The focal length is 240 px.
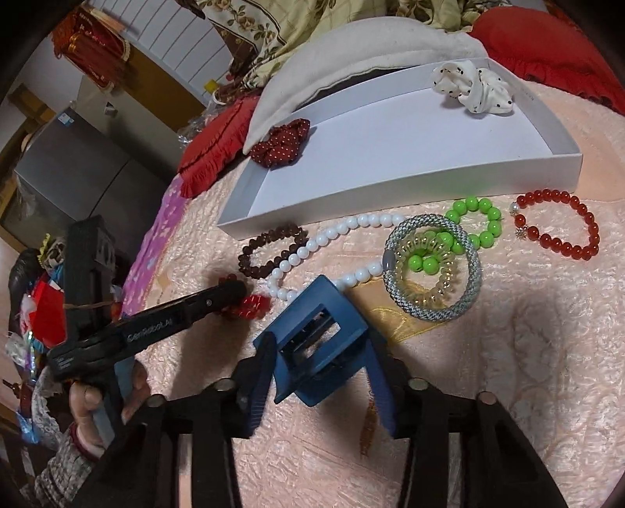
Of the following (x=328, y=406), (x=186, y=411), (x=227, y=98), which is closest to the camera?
(x=186, y=411)

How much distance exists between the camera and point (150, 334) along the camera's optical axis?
0.112 metres

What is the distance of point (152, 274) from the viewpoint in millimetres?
447

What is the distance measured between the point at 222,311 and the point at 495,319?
0.696 feet

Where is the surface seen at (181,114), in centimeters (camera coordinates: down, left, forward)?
(-94.3, 77.4, 100.0)

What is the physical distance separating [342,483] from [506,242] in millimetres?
163

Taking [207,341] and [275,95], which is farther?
[275,95]

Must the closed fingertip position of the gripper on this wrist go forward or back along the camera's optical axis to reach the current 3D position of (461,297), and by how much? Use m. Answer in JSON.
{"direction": "back", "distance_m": 0.025}

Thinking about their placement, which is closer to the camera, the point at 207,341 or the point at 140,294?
the point at 207,341

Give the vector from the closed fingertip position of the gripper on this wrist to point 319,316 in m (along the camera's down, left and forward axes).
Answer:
(-0.014, -0.002, 0.007)

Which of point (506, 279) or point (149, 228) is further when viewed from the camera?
point (149, 228)

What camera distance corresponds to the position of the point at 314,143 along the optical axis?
26.8cm

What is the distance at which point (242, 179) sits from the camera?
0.910 feet

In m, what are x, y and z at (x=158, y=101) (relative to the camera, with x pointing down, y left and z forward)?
(-1.024, 0.912, 0.892)

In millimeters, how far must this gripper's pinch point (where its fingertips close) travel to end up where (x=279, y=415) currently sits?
59

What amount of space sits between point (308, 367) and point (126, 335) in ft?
0.337

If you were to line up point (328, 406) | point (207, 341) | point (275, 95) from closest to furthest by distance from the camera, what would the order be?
point (328, 406)
point (207, 341)
point (275, 95)

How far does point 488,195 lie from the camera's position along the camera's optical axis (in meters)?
0.120

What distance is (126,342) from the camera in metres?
0.100

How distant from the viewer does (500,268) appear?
0.102 m

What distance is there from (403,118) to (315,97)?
5.74 inches

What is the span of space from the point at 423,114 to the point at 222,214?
0.246m

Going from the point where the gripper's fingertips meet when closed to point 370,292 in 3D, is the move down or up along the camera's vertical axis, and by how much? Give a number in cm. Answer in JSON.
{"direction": "up", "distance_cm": 2.7}

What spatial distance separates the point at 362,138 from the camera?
0.719ft

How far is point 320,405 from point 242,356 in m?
0.081

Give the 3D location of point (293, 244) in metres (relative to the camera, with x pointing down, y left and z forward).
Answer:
(-0.027, 0.017, 0.195)

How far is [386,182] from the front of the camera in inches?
5.58
